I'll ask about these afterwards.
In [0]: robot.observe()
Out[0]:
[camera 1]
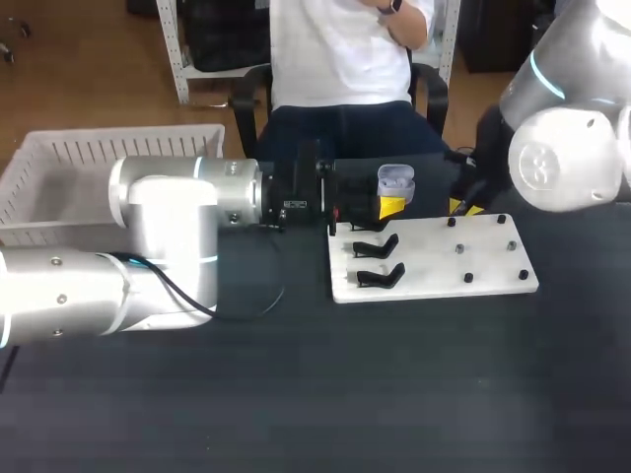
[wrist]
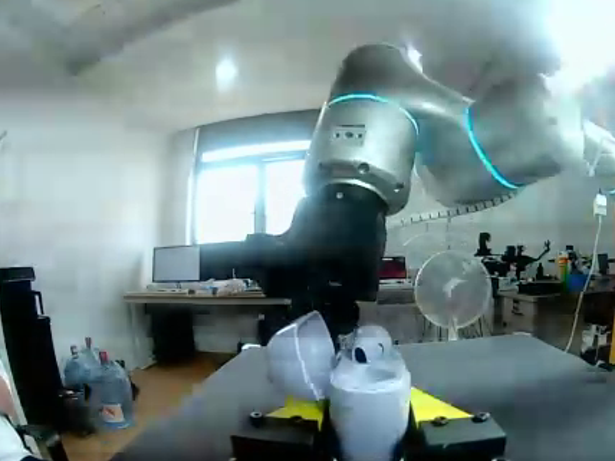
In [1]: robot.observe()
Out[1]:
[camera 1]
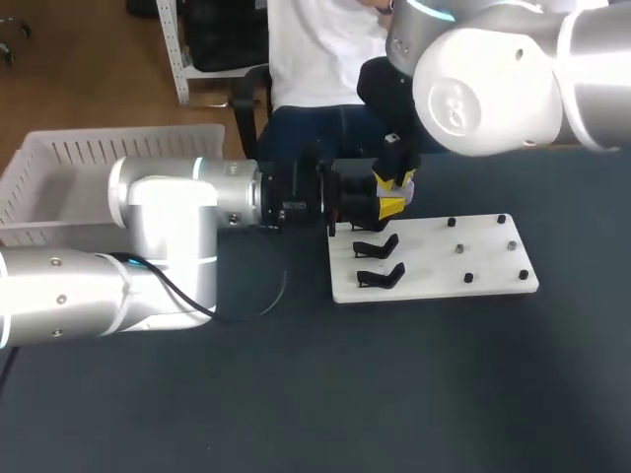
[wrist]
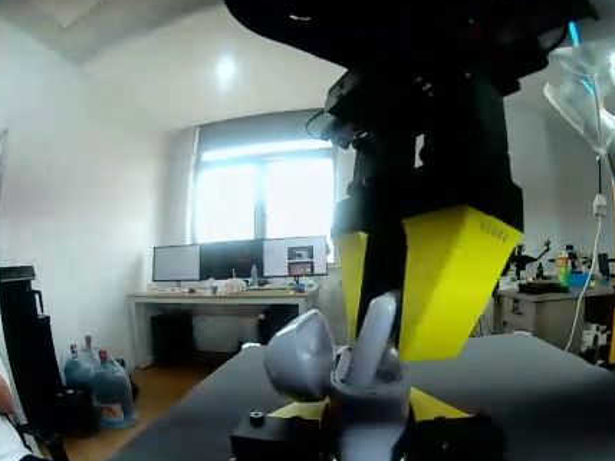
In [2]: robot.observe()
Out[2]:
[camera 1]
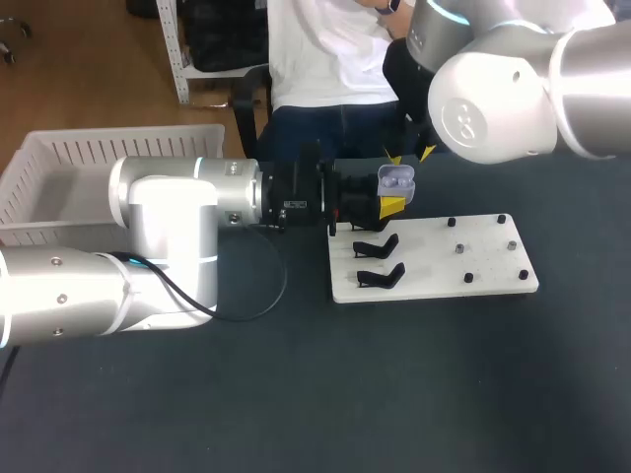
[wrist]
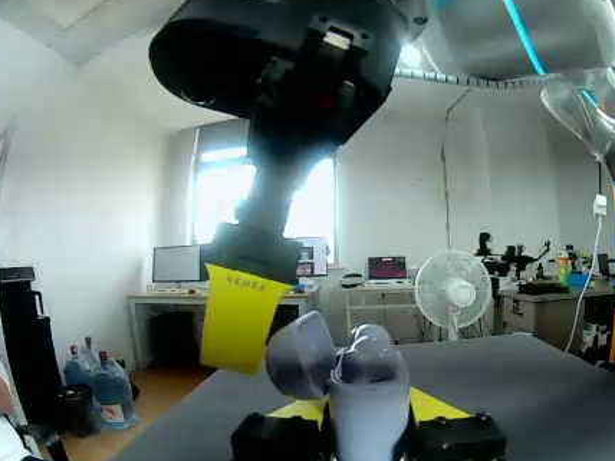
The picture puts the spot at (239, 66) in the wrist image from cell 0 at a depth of 2.3 m.
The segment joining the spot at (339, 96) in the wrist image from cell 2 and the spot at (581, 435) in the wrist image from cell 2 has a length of 0.4 m.
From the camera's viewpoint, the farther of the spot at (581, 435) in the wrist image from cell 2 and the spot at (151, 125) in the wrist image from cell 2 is the spot at (151, 125) in the wrist image from cell 2.
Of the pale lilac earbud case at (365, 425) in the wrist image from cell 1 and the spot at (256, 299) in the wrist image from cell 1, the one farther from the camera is the spot at (256, 299) in the wrist image from cell 1.
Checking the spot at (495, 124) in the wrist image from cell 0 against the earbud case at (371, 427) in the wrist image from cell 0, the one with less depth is the earbud case at (371, 427) in the wrist image from cell 0.
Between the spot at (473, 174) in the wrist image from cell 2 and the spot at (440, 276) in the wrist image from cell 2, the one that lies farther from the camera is the spot at (473, 174) in the wrist image from cell 2.
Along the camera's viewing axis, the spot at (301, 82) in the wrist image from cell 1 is 2.6 m out.
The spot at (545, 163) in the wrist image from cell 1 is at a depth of 2.4 m.
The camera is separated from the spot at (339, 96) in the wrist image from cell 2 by 0.1 m.
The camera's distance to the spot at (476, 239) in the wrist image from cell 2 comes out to 2.6 m.
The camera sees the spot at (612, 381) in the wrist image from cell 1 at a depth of 0.2 m.
